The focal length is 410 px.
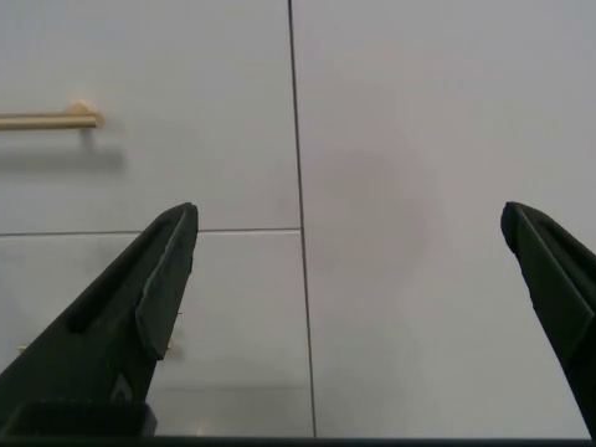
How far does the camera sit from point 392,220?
1.105 feet

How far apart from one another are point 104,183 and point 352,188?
0.624ft

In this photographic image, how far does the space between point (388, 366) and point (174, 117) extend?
355mm

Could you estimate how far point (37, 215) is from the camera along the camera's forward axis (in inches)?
13.32

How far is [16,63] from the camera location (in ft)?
0.875

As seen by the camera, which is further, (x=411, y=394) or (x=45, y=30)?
(x=411, y=394)

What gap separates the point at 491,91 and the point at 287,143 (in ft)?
0.478

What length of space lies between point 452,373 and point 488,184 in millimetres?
264

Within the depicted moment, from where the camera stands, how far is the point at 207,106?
0.919 feet

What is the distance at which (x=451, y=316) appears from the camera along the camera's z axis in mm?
410

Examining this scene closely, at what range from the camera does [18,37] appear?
0.257 meters

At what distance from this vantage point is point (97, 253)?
363mm

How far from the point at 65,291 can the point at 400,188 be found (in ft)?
1.050

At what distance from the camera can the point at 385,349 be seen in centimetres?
44.4

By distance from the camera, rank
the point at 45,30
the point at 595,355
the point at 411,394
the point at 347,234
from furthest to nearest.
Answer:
the point at 411,394 > the point at 347,234 > the point at 45,30 > the point at 595,355

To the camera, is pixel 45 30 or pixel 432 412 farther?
pixel 432 412

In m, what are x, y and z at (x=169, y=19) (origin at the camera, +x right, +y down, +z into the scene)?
(-0.077, -0.123, 0.248)

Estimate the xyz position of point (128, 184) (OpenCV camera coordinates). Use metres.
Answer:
(-0.130, -0.030, 0.320)

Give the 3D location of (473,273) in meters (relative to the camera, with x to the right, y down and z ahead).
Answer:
(0.166, 0.047, 0.373)

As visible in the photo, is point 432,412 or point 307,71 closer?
point 307,71

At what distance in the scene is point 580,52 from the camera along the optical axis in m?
0.253

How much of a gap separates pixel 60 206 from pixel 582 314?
0.354 m

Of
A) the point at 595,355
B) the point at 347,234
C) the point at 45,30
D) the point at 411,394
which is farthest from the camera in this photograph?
the point at 411,394
